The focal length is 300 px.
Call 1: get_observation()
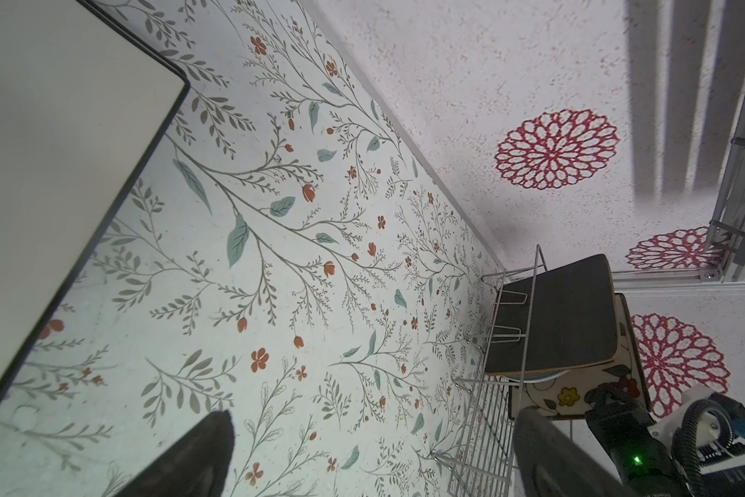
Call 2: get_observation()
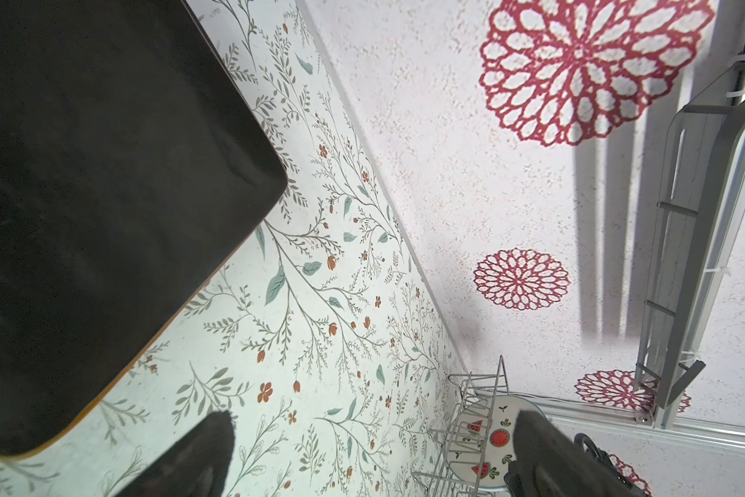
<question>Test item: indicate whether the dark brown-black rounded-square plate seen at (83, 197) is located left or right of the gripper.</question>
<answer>Left</answer>
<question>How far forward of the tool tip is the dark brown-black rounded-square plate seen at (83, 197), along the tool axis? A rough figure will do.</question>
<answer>About 8 cm</answer>
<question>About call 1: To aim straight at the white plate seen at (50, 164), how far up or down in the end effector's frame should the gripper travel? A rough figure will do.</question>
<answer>6 cm up</answer>
